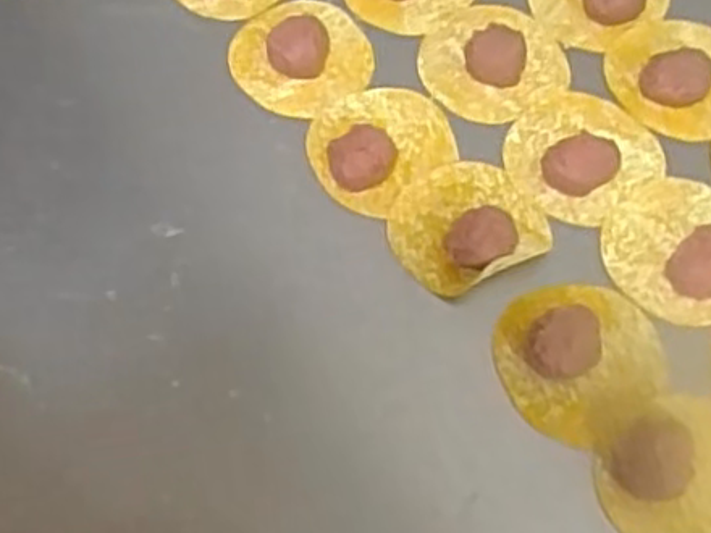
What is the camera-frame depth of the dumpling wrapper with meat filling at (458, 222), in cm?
53.8
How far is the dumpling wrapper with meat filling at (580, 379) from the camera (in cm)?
50.9
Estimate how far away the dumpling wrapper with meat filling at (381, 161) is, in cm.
56.4
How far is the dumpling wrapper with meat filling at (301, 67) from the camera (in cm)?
60.1
